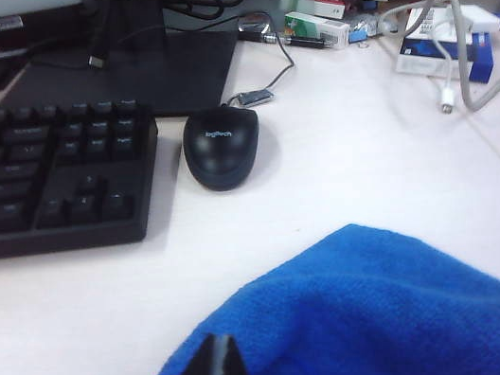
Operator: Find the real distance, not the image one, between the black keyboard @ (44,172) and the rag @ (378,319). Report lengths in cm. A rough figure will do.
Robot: About 25 cm
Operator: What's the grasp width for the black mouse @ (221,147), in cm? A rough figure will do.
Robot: About 6 cm
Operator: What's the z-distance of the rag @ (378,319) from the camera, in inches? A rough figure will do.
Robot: About 7 in
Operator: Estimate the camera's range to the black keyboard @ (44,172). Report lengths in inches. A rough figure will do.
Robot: About 12 in
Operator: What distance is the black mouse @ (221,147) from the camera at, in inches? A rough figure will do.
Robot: About 13 in
